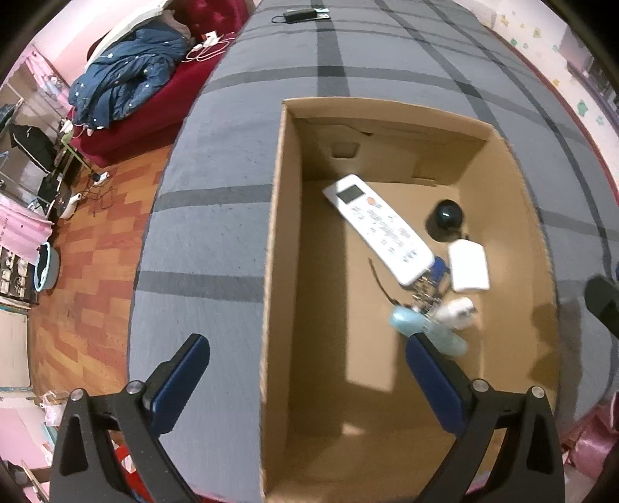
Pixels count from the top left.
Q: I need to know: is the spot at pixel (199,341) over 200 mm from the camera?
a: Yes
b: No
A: b
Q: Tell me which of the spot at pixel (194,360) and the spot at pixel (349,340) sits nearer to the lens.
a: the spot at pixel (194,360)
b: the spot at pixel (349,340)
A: a
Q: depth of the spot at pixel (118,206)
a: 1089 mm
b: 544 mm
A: a
